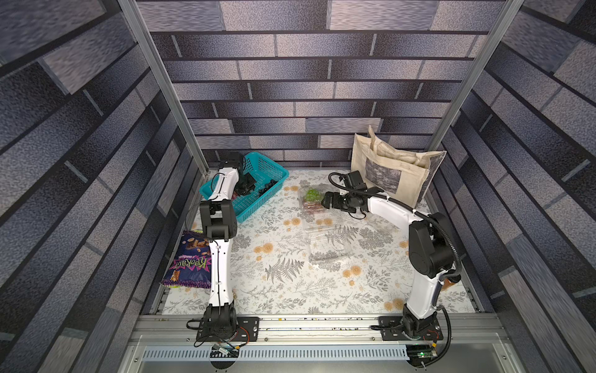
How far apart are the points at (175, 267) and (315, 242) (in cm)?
55.2
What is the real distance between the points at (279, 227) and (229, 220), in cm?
35.7
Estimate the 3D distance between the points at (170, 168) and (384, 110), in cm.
97.6
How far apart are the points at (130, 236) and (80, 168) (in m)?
0.269
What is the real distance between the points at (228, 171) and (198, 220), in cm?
37.4
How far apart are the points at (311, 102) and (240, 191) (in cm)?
50.3
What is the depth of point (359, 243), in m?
0.962
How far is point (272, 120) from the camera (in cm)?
106.0
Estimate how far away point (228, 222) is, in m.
0.685
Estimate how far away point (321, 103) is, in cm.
99.4
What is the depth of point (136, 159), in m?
0.754
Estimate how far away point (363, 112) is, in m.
1.032
